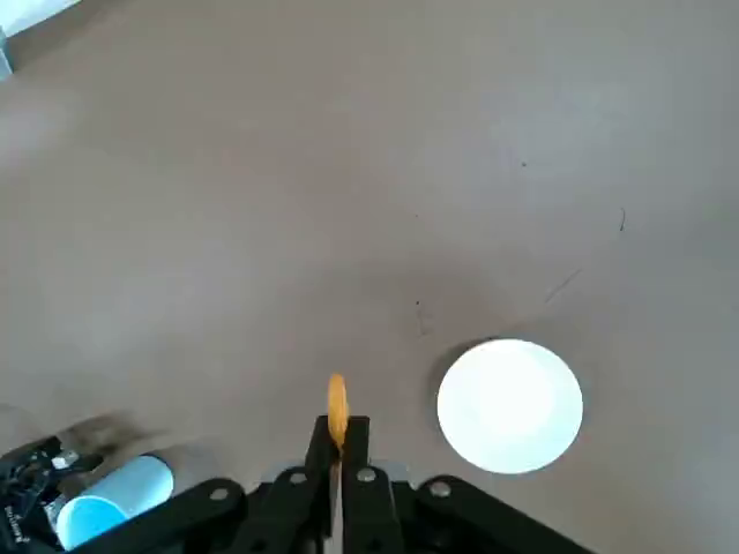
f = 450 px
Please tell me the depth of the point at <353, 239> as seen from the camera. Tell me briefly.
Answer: In this image, the depth of the point at <353, 239> is roughly 42.3 centimetres.
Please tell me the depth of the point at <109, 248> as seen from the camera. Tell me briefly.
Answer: In this image, the depth of the point at <109, 248> is roughly 45.7 centimetres.
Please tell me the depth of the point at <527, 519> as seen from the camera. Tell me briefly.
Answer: In this image, the depth of the point at <527, 519> is roughly 9.1 centimetres.
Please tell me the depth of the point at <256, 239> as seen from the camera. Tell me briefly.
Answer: In this image, the depth of the point at <256, 239> is roughly 43.6 centimetres.
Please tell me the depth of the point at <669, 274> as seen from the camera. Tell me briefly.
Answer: In this image, the depth of the point at <669, 274> is roughly 39.0 centimetres.
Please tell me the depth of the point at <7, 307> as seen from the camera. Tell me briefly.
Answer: In this image, the depth of the point at <7, 307> is roughly 48.1 centimetres.
